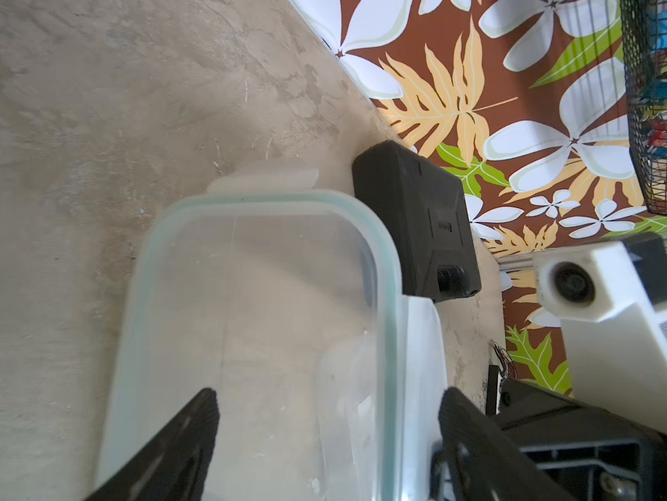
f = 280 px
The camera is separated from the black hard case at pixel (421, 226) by 13.2 inches.
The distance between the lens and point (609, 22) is 13.2 inches.
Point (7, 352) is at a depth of 5.4 inches.
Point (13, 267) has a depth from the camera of 5.6 inches.
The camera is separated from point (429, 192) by 14.6 inches.
